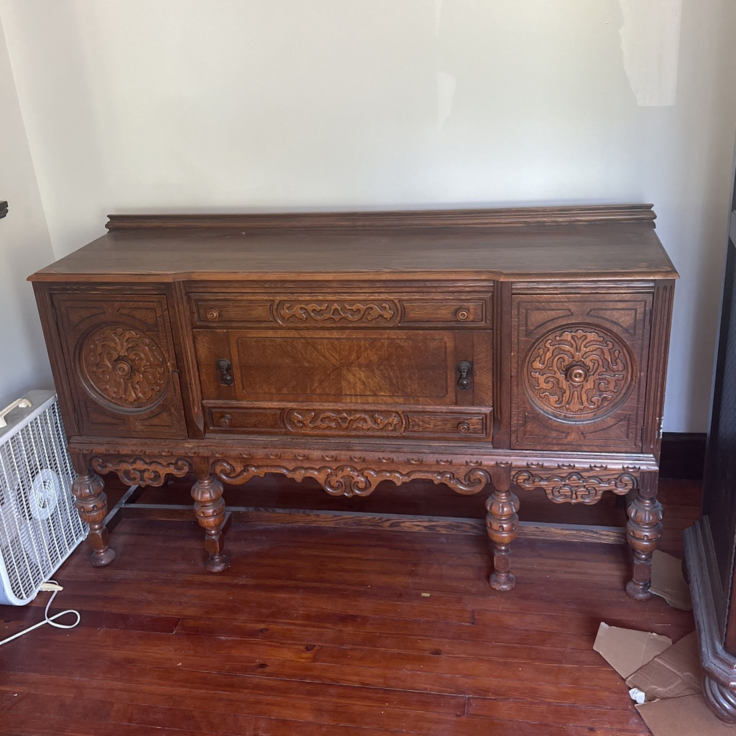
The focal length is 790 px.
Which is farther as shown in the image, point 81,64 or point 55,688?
point 81,64

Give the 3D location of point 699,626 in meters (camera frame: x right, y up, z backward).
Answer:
(0.74, -0.58, -1.77)

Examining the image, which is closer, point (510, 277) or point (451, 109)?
point (510, 277)

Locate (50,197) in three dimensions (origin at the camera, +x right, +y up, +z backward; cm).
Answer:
(-102, 54, -252)

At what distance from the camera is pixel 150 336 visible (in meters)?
2.04

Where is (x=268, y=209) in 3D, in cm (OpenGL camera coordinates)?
(-31, 49, -241)

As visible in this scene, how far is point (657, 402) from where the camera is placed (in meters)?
1.86

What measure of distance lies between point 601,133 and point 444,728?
5.20 feet

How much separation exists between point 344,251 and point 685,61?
1029mm

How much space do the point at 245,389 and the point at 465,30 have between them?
113 centimetres

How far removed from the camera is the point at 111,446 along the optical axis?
2189 millimetres

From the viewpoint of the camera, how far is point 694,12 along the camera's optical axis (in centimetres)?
203

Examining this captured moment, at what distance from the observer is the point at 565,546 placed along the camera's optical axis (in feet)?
7.61

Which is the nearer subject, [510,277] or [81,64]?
[510,277]

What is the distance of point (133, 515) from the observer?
2.51 metres

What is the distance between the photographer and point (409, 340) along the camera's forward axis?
1.92 meters

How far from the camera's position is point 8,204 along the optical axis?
7.73ft

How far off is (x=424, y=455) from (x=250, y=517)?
71 cm

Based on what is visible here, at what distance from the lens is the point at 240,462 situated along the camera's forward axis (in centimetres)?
216

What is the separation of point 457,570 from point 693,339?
3.27 ft

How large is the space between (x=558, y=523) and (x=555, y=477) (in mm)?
474
